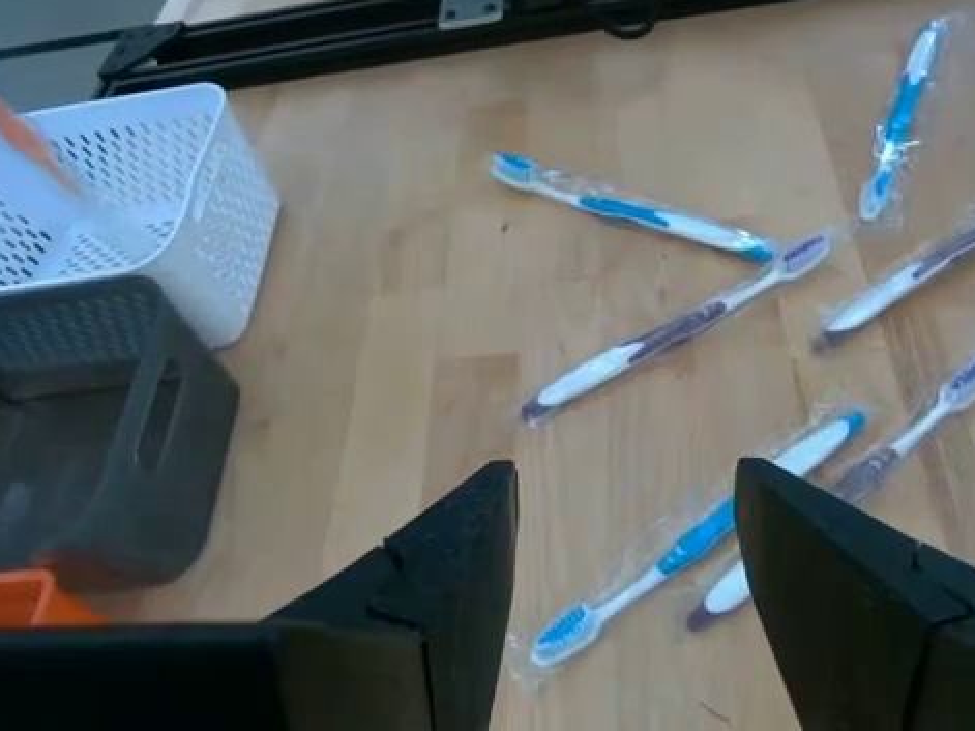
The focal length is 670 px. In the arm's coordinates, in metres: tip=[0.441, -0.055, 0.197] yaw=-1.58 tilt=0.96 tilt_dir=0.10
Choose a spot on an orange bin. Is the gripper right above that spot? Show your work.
Orange bin: pixel (1, 599)
Going straight down, the gripper lands at: (658, 687)
Error right in the image ≈ -0.280 m
Error up in the image ≈ 0.033 m
Image right, in the arm's axes = (cos(yaw), sin(yaw)) = (cos(-1.58), sin(-1.58)) = (-0.009, -1.000)
Image up, in the arm's axes = (-sin(yaw), cos(yaw)) = (1.000, -0.009)
Move = error right × image right + error up × image up = -0.280 × (-0.009, -1.000) + 0.033 × (1.000, -0.009) = (0.036, 0.280) m
Target = tip + move = (0.441, -0.055) + (0.036, 0.280) = (0.477, 0.225) m
Distance to move = √(0.036² + 0.280²) = 0.282 m
Lined up (within 0.02 m)? 0.282 ≥ 0.02, so no
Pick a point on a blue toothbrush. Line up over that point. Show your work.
Blue toothbrush: pixel (893, 131)
Going straight down, the gripper lands at: (658, 687)
Error right in the image ≈ 0.162 m
Error up in the image ≈ 0.293 m
Image right, in the arm's axes = (cos(yaw), sin(yaw)) = (cos(-1.58), sin(-1.58)) = (-0.009, -1.000)
Image up, in the arm's axes = (-sin(yaw), cos(yaw)) = (1.000, -0.009)
Move = error right × image right + error up × image up = 0.162 × (-0.009, -1.000) + 0.293 × (1.000, -0.009) = (0.292, -0.165) m
Target = tip + move = (0.441, -0.055) + (0.292, -0.165) = (0.733, -0.220) m
Distance to move = √(0.292² + (-0.165)²) = 0.335 m
Lined up to begin with (within 0.02 m)? 0.335 ≥ 0.02, so no
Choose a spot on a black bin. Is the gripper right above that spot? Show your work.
Black bin: pixel (65, 392)
Going straight down, the gripper lands at: (658, 687)
Error right in the image ≈ -0.347 m
Error up in the image ≈ 0.170 m
Image right, in the arm's axes = (cos(yaw), sin(yaw)) = (cos(-1.58), sin(-1.58)) = (-0.009, -1.000)
Image up, in the arm's axes = (-sin(yaw), cos(yaw)) = (1.000, -0.009)
Move = error right × image right + error up × image up = -0.347 × (-0.009, -1.000) + 0.170 × (1.000, -0.009) = (0.173, 0.345) m
Target = tip + move = (0.441, -0.055) + (0.173, 0.345) = (0.614, 0.290) m
Distance to move = √(0.173² + 0.345²) = 0.386 m
Lined up (within 0.02 m)? 0.386 ≥ 0.02, so no
